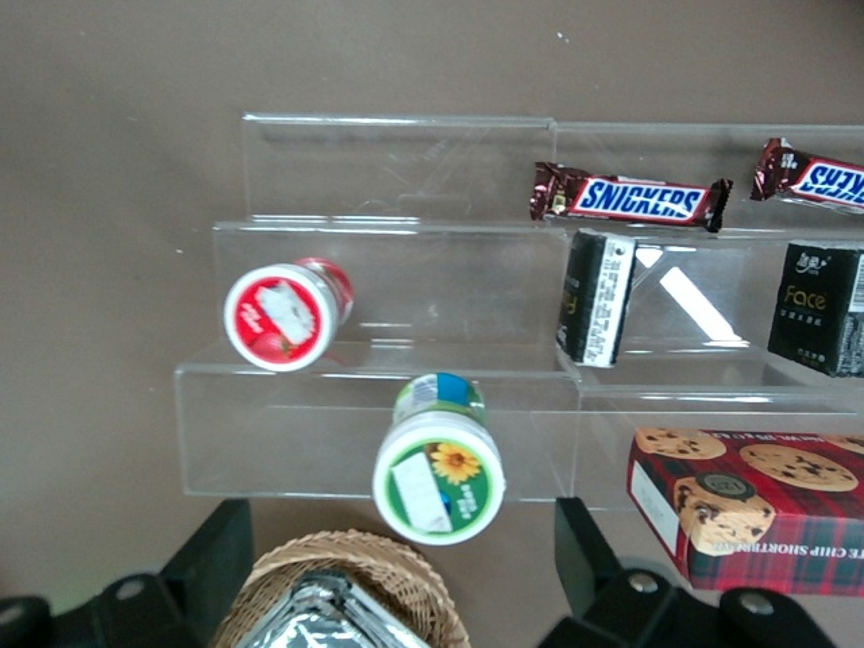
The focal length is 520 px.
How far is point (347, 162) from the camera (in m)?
0.41
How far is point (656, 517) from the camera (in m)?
0.25
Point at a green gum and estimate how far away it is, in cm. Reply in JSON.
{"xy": [439, 475], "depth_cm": 21.3}
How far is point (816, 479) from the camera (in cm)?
23.9
